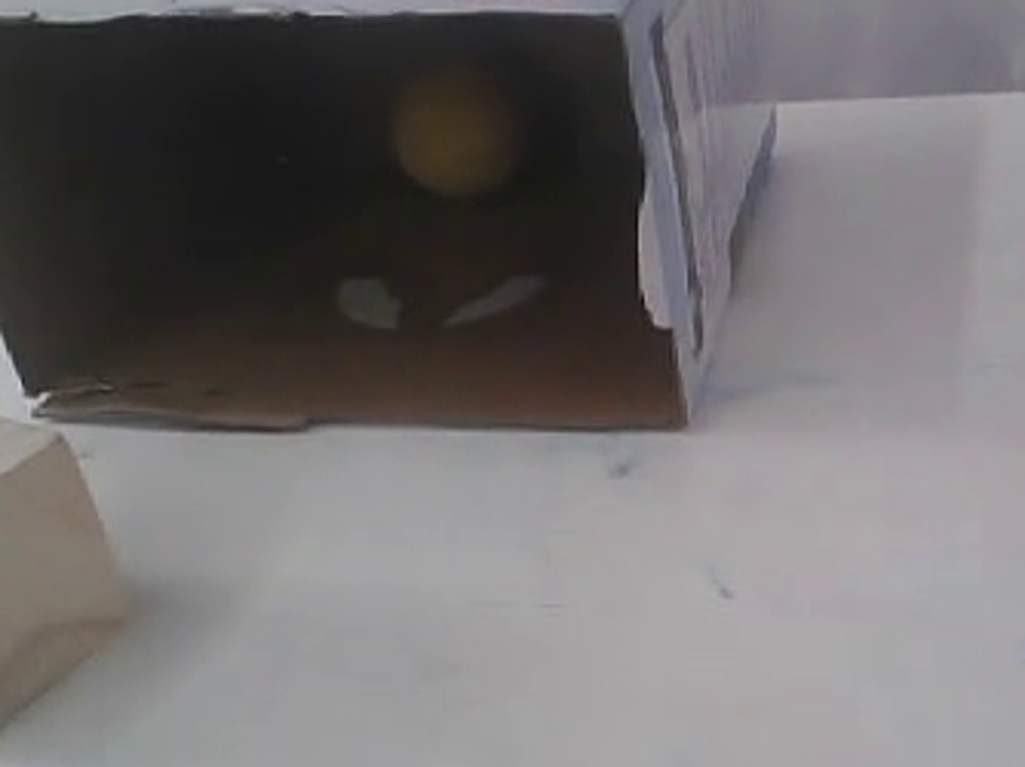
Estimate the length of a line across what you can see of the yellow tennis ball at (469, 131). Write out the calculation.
Real size ≈ 5.5 cm
Edge pixels: (394, 131), (526, 131)
Apparent size = 526 - 394 = 132 px
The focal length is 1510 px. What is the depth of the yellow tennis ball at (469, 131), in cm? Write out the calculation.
Distance from the camera = focal length × real size / apparent size = 1510 × 5.5 / 132 = 62.9 cm
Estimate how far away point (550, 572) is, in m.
0.428
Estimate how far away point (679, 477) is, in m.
0.460
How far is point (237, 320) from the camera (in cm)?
57.8
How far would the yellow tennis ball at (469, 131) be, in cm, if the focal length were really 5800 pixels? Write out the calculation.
Distance from the camera = focal length × real size / apparent size = 5800 × 5.5 / 132 = 241.7 cm
